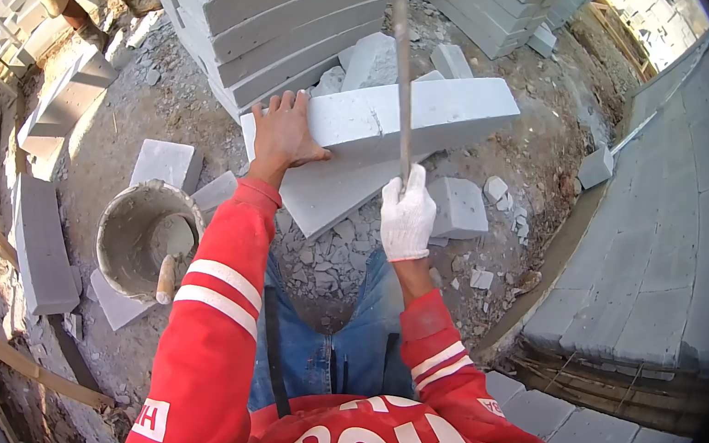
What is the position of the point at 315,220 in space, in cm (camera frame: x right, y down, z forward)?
(-9.0, -0.2, 65.1)

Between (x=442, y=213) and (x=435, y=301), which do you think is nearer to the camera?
(x=435, y=301)

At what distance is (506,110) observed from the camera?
53.1 cm

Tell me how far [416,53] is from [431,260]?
0.859 metres

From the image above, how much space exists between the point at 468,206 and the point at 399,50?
0.584 meters

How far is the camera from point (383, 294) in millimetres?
595

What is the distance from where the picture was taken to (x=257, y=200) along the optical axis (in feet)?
1.079

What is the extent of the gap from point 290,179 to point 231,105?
1.135 feet

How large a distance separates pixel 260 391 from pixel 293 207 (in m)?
0.410

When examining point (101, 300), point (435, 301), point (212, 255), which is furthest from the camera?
point (101, 300)

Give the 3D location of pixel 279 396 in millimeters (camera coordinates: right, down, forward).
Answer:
(-122, 310, 416)

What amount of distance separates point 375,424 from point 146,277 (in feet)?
2.068

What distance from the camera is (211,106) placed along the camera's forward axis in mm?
843

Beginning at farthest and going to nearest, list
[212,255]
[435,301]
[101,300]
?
1. [101,300]
2. [435,301]
3. [212,255]

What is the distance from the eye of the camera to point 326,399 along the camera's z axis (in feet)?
1.479

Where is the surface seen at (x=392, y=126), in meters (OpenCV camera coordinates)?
(0.071, -0.172, 0.489)

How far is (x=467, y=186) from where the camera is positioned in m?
0.834

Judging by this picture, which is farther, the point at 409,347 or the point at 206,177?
the point at 206,177

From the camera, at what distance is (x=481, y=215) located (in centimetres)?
84.0

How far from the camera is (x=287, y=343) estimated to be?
498mm

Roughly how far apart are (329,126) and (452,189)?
1.534ft

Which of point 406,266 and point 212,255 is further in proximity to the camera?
point 406,266

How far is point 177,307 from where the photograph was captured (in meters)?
0.226
